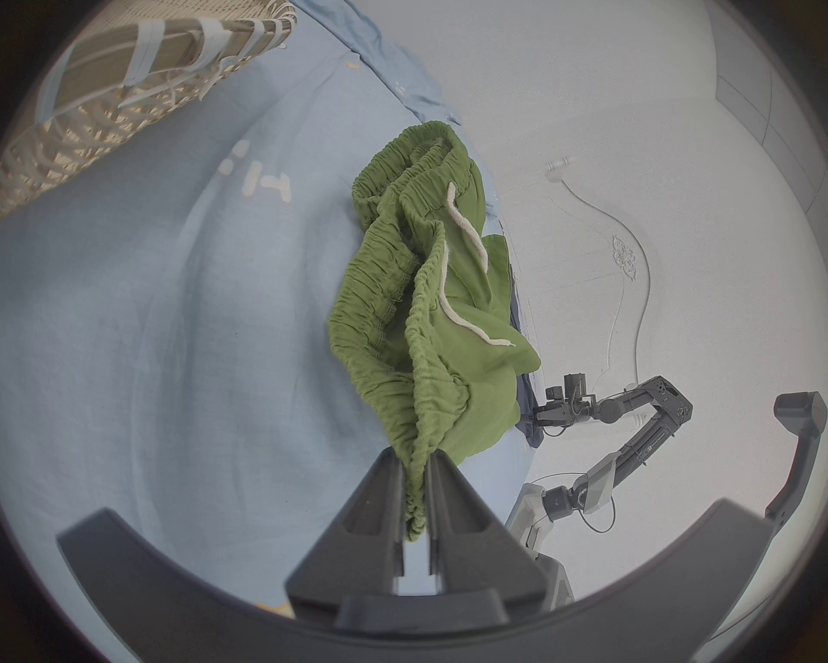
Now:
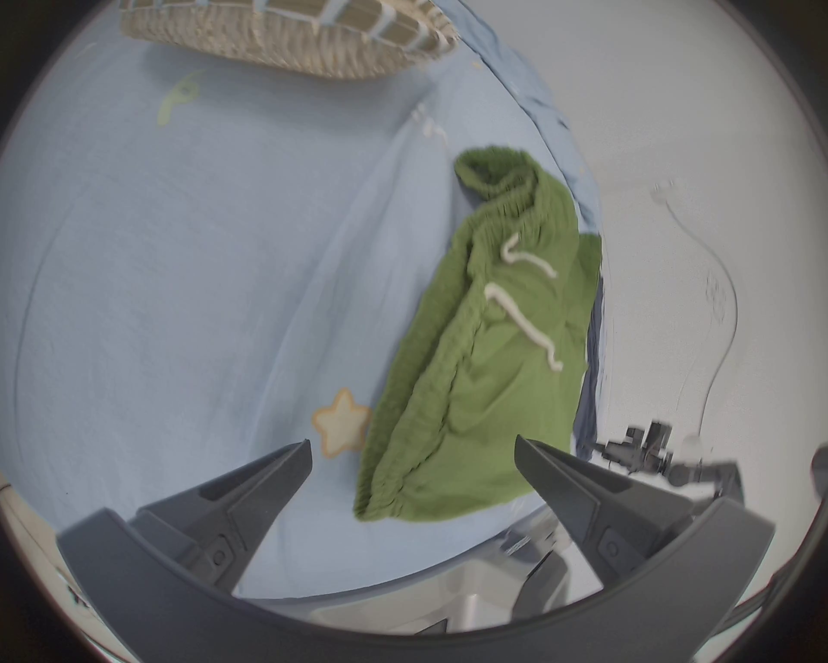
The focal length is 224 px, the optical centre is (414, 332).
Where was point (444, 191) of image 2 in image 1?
[292, 271]
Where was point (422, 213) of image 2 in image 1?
[259, 333]
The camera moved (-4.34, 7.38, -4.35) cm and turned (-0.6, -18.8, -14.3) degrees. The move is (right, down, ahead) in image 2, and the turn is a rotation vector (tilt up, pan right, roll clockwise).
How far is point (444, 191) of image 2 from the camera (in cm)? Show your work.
Match in image 1: (292, 271)
Lens distortion: too large to triangulate
Estimated depth: about 17.0 cm
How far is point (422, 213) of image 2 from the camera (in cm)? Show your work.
Match in image 1: (259, 333)
Lens distortion: too large to triangulate
Estimated depth: about 15.5 cm
